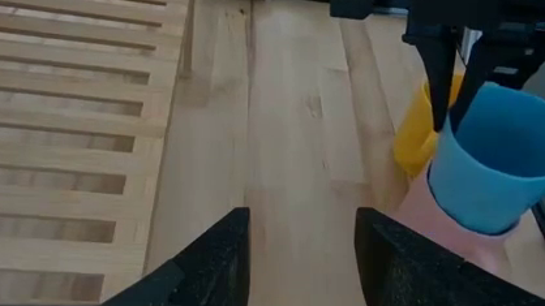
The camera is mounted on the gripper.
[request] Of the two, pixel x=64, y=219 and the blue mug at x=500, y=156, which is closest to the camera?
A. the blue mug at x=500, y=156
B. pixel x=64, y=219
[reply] B
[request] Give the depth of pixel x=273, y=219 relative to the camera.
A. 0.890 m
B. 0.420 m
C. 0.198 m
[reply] B
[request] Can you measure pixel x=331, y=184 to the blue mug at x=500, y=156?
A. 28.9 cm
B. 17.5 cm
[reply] B
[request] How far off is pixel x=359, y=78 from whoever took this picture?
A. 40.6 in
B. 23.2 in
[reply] B
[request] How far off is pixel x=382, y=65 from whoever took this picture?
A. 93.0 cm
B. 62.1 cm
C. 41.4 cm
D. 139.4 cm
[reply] B
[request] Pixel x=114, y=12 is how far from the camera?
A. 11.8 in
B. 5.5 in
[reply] A
